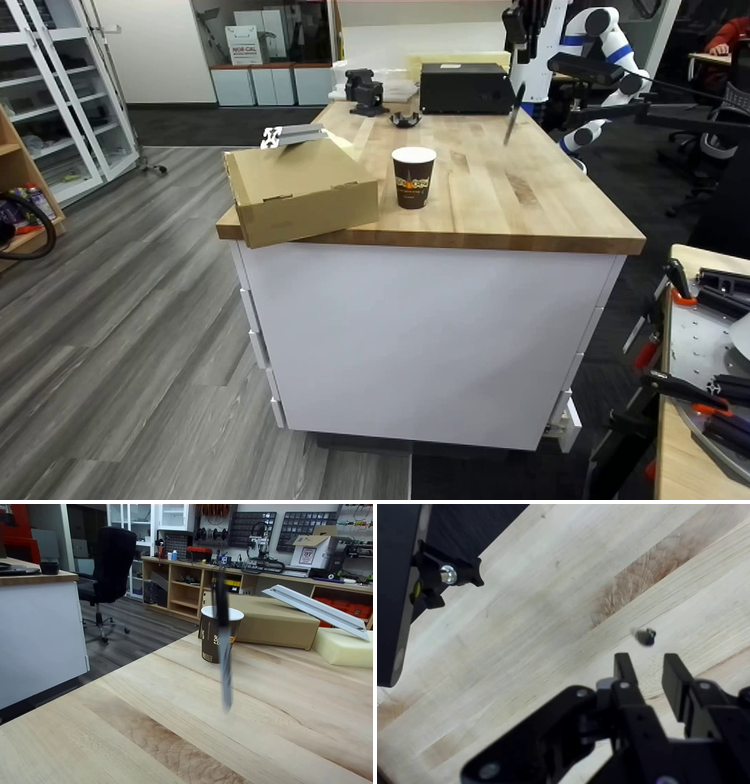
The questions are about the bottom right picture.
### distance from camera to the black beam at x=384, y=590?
23.6 cm

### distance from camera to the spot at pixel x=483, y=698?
55.7 cm

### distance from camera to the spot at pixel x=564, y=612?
45.6 cm

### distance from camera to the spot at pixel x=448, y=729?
60.9 cm

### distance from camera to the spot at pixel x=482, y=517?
145.7 cm

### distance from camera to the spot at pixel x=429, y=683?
59.1 cm

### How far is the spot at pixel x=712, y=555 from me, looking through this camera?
36.6 cm

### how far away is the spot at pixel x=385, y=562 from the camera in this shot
23.0 cm

